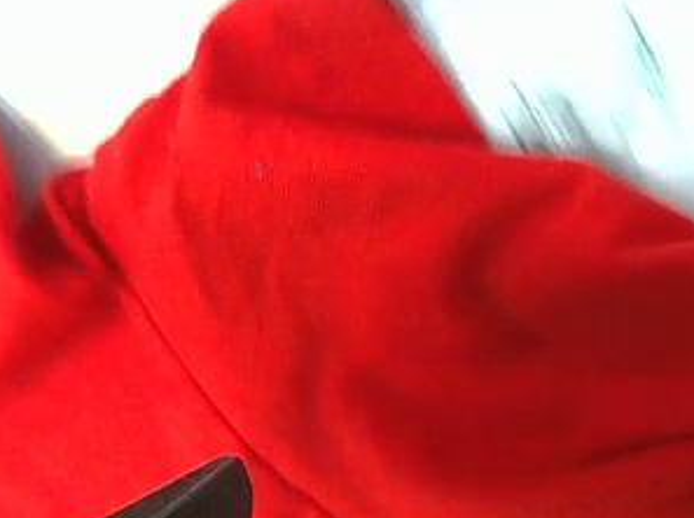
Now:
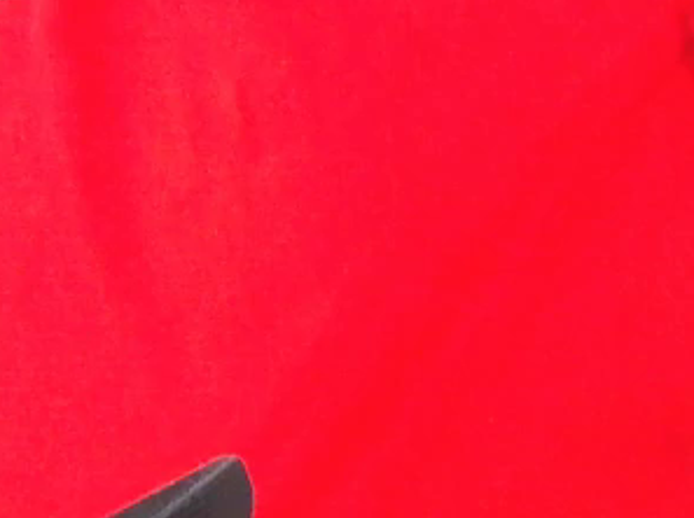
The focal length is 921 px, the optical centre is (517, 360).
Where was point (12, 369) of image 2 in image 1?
out of view
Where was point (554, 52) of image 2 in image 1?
out of view
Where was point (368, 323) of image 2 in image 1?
out of view
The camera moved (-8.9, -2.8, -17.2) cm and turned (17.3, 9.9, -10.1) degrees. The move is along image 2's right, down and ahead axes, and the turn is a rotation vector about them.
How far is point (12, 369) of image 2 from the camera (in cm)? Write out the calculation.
Same point in image 1: out of view, so can't triangulate
Estimated depth ≈ 32.0 cm
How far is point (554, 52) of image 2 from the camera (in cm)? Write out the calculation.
Same point in image 1: out of view, so can't triangulate
Estimated depth ≈ 29.4 cm
